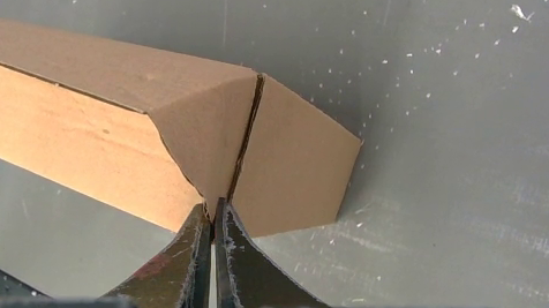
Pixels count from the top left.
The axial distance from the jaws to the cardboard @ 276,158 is 0.044 meters.
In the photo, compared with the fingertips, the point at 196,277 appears lower.
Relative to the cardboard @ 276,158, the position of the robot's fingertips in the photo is lower.
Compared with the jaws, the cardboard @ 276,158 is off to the right.
